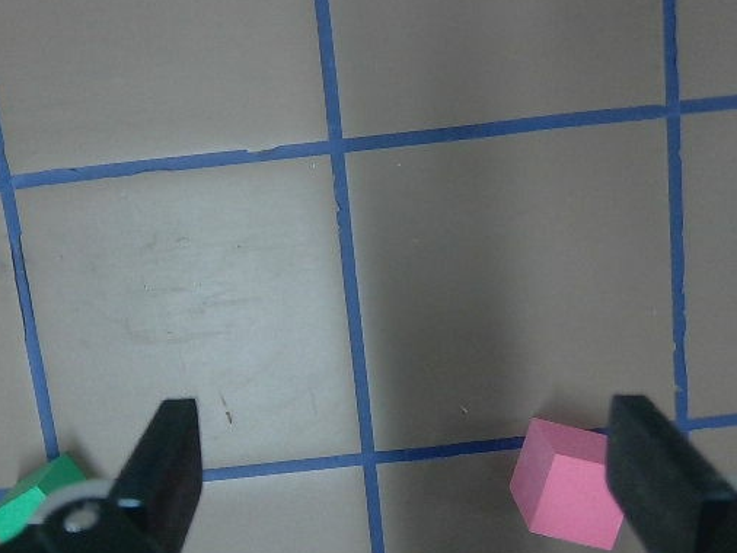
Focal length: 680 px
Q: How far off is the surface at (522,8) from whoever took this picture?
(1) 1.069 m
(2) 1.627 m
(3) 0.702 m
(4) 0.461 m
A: (4) 0.461 m
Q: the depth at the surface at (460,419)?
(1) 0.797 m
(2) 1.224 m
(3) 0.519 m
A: (3) 0.519 m
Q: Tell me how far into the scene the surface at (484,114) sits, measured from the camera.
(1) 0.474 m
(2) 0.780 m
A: (1) 0.474 m
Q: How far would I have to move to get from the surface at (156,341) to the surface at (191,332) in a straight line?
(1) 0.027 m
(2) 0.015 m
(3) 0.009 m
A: (1) 0.027 m
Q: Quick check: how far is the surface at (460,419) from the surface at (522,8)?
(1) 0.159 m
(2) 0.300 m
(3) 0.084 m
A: (2) 0.300 m
